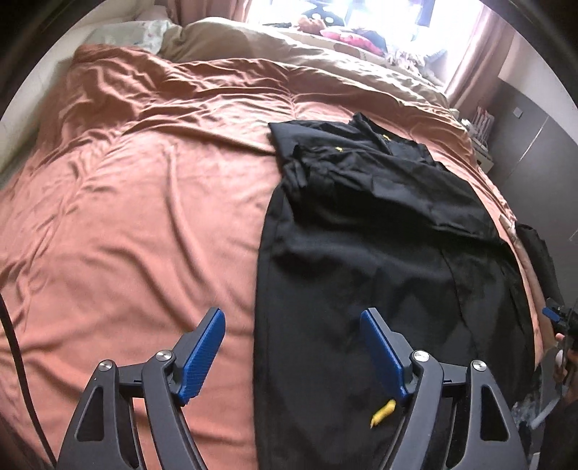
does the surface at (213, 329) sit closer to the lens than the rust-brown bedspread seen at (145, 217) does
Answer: yes
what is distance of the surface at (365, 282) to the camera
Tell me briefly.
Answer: 21.9 centimeters, roughly.
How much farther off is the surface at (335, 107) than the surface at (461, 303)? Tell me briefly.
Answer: My estimate is 32.8 centimeters.
